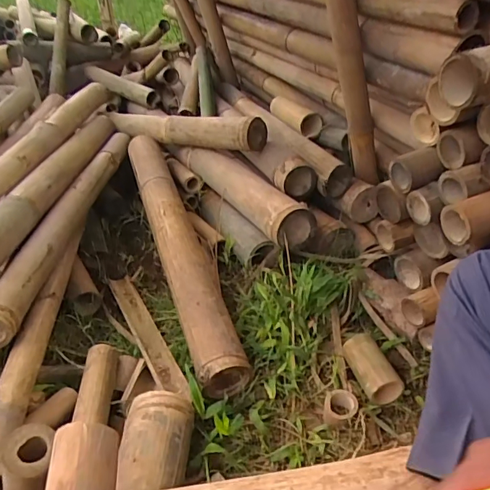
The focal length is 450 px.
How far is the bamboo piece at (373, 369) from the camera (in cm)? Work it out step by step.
Endpoints: (350, 337), (393, 401)
Actual span: about 11.9 cm
Span in pixels = sqrt((393 - 350)^2 + (401 - 337)^2) = 77 px
Distance from the camera = focal length * actual span / span in pixels = 450 * 11.9 / 77 = 69.5 cm
